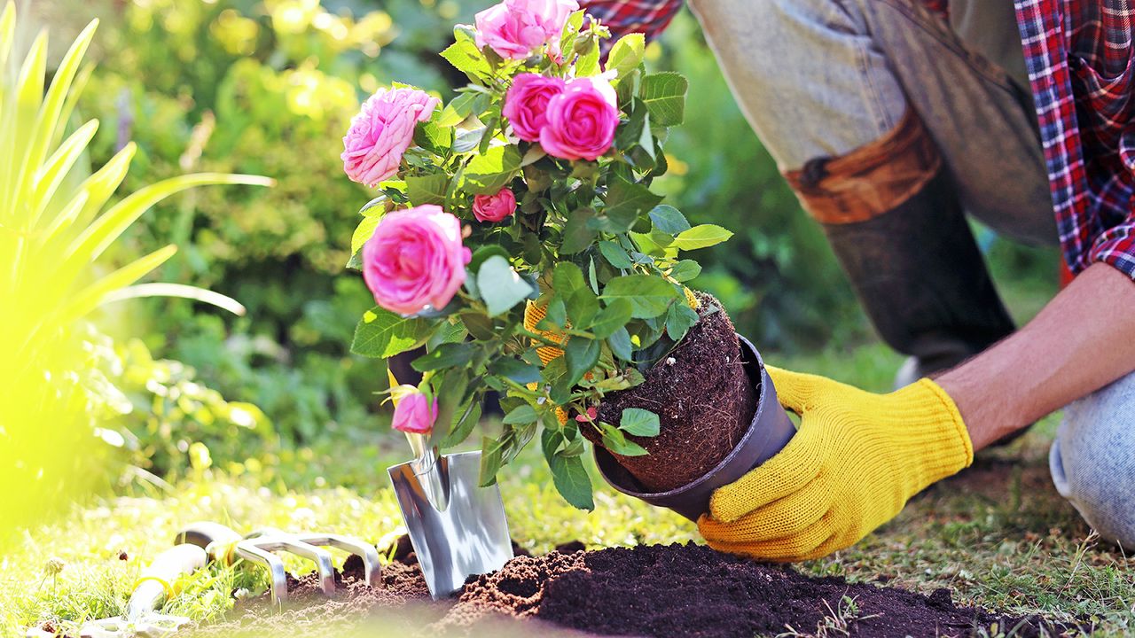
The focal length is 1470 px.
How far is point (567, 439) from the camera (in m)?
0.909
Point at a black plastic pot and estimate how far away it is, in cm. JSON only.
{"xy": [733, 464], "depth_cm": 94.5}
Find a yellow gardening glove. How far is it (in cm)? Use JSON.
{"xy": [839, 469], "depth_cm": 97.0}
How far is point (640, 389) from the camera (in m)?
0.921
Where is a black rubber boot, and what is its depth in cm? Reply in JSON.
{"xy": [924, 279], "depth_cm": 131.0}
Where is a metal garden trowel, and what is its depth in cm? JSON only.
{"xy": [450, 516], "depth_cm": 98.7}
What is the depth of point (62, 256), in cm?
117.5
